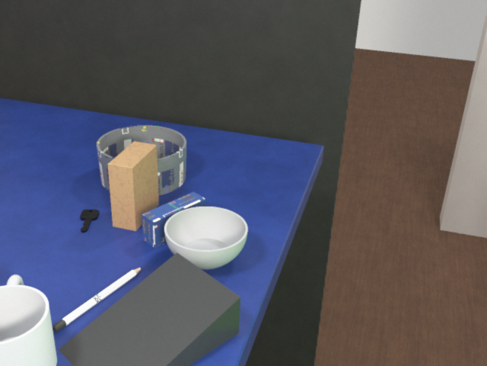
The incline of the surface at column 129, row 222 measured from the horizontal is 90 deg.
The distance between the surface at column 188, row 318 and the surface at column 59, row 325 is 12 cm.
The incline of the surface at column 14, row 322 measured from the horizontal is 90 deg.
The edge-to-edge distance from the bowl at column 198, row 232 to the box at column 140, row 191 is 5 cm.
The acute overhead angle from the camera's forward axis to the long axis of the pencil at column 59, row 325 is 32 deg.
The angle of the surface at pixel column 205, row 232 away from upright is 40 deg.
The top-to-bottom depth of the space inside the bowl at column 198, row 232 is 3 cm.
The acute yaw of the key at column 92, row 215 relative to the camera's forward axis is 2 deg.
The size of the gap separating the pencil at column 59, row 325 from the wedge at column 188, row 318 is 2 cm.
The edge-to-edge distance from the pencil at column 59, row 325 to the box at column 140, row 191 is 7 cm.
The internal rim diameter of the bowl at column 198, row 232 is 8 cm.
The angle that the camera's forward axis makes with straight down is 62 deg.
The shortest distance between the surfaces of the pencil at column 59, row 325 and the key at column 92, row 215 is 10 cm.
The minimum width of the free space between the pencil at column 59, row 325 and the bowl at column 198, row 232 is 3 cm.
